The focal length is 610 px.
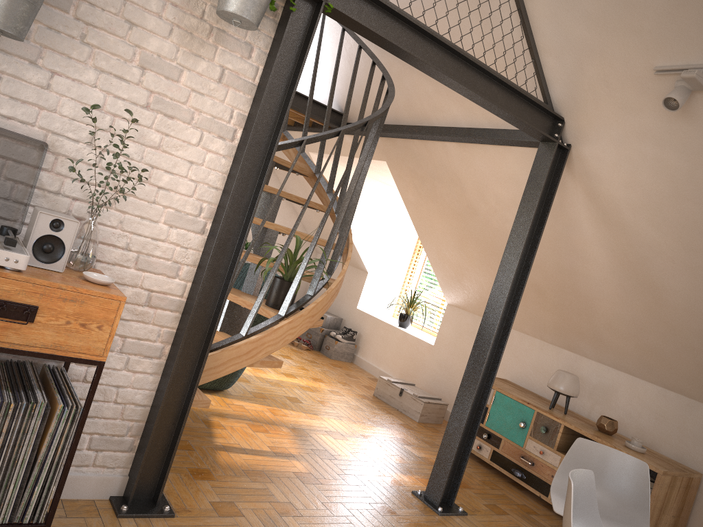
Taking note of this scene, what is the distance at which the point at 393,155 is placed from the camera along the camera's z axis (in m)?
5.48

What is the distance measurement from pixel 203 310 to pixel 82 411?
72 cm

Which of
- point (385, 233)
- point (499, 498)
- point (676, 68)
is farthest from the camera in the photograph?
point (385, 233)

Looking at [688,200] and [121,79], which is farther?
[688,200]

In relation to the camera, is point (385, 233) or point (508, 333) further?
point (385, 233)

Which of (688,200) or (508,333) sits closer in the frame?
(688,200)

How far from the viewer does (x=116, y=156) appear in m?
2.16

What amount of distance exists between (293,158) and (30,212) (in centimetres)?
274

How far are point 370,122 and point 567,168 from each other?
1.39m

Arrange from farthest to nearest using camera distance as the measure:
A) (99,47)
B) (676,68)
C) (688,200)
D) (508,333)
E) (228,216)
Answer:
(508,333) > (688,200) > (676,68) > (228,216) > (99,47)

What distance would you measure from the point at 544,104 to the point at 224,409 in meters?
2.91

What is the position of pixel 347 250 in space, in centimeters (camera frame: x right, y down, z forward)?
(-2, 8, 399)

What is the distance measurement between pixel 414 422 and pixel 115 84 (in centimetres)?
419

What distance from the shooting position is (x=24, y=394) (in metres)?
2.01

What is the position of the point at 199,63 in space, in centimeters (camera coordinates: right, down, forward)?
(-63, -72, 252)

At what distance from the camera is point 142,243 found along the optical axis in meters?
2.52

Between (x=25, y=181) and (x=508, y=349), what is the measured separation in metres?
4.52

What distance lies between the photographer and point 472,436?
12.4 feet

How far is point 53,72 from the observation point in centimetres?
223

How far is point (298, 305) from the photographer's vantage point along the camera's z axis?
3.33 m

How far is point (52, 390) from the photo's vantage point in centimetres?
215

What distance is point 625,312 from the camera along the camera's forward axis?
4.32 metres

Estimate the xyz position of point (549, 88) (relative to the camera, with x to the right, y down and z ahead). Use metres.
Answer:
(1.19, -0.89, 3.65)
